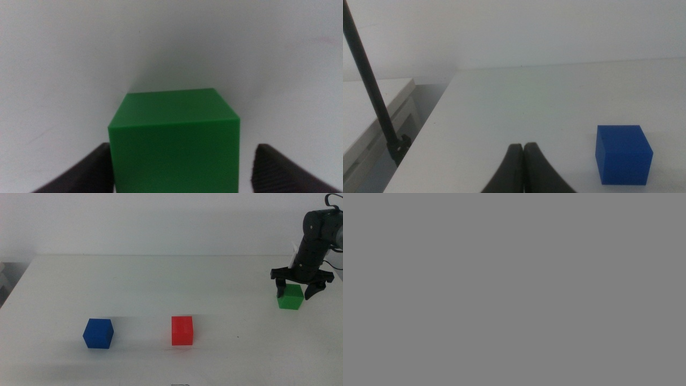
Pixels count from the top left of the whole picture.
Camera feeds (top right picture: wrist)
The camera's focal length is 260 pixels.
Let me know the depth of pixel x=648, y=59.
59.7 centimeters

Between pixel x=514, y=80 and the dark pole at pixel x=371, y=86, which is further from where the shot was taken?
Pixel x=514, y=80

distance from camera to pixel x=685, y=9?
54.4 centimeters

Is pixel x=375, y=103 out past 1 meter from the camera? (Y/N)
N

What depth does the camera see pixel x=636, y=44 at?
58.6 centimeters

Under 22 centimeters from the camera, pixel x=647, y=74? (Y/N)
N

